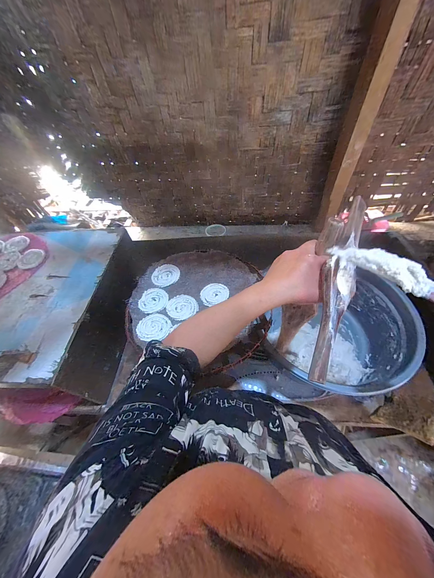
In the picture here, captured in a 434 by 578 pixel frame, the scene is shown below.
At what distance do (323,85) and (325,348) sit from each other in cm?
67.5

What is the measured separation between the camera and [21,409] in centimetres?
63.0

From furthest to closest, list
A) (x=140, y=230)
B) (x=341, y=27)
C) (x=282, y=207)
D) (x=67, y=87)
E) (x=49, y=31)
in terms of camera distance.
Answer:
1. (x=140, y=230)
2. (x=282, y=207)
3. (x=67, y=87)
4. (x=49, y=31)
5. (x=341, y=27)

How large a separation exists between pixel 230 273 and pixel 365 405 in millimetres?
512

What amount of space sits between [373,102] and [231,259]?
502 mm

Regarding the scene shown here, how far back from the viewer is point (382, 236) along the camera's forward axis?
0.718 m

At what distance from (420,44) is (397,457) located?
155.2 centimetres

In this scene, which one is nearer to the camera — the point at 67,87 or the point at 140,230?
the point at 67,87

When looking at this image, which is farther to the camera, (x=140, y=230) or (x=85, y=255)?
(x=140, y=230)

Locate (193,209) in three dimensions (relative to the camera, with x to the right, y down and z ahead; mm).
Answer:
(-101, -340, 904)

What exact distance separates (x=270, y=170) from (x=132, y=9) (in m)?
0.504

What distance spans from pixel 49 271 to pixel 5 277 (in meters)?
0.135

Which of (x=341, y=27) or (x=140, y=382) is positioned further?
(x=341, y=27)

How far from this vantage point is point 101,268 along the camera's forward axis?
0.643 meters

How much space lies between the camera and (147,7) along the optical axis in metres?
0.460

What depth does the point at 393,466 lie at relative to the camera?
102.9 cm

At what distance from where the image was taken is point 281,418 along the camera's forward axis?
1.005 feet

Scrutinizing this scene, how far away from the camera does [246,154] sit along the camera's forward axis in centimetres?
68.8

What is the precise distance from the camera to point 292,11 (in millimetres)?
451

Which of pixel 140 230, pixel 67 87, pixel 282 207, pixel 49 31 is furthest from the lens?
pixel 140 230

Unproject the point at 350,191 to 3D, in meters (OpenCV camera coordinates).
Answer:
(0.492, -0.360, 0.779)

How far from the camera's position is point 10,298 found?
1.971 feet

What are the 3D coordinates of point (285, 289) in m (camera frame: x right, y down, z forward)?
(0.095, 0.000, 0.293)
